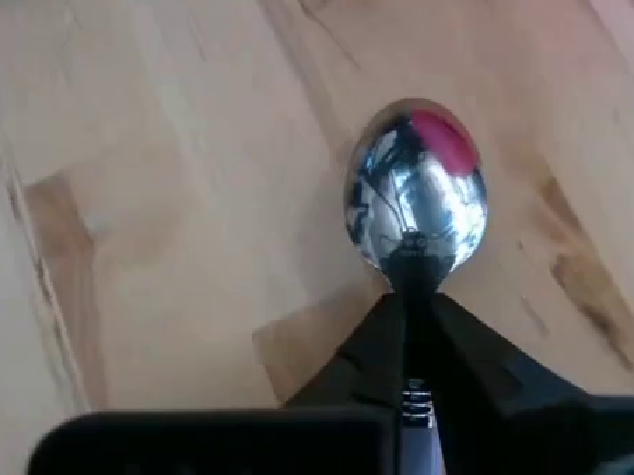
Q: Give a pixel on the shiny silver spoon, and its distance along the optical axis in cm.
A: 416,194, 10 cm
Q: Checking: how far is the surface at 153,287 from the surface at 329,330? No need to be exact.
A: roughly 5 cm
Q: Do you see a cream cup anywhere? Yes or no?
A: no
